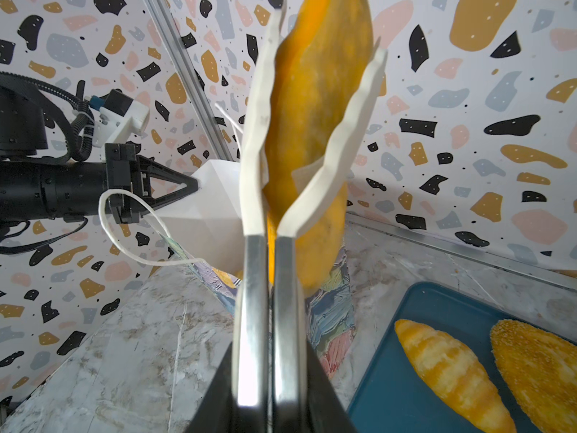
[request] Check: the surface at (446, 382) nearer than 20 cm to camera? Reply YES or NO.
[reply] NO
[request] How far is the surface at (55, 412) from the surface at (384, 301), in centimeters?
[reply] approx. 62.5 cm
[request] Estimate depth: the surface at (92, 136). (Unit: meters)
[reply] approx. 0.271 m
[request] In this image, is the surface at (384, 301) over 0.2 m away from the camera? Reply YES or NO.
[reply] YES
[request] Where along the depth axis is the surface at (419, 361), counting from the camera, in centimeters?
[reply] approx. 32.4 cm
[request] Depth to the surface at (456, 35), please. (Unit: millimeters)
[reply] approx. 311 mm
